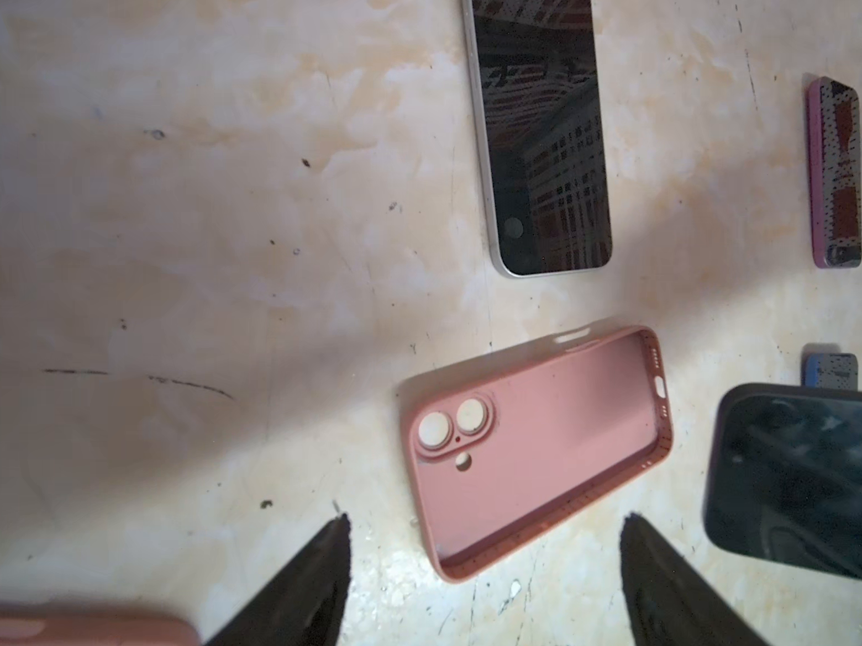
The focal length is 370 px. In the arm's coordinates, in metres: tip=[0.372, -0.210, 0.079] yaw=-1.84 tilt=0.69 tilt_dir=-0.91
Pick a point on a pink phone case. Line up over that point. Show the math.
Pink phone case: at (573, 431)
Where the gripper would land: (410, 472)
Offset right in the image ≈ 0.087 m
Offset up in the image ≈ 0.007 m
Image right, in the arm's axes = (cos(yaw), sin(yaw)) = (cos(-1.84), sin(-1.84)) = (-0.266, -0.964)
Image up, in the arm's axes = (-sin(yaw), cos(yaw)) = (0.964, -0.266)
Move = offset right × image right + offset up × image up = 0.087 × (-0.266, -0.964) + 0.007 × (0.964, -0.266) = (-0.016, -0.086) m
Goal = tip + move = (0.372, -0.210) + (-0.016, -0.086) = (0.356, -0.296) m
Distance to move = √((-0.016)² + (-0.086)²) = 0.087 m
Already lined up (within 0.02 m)? 0.087 ≥ 0.02, so no
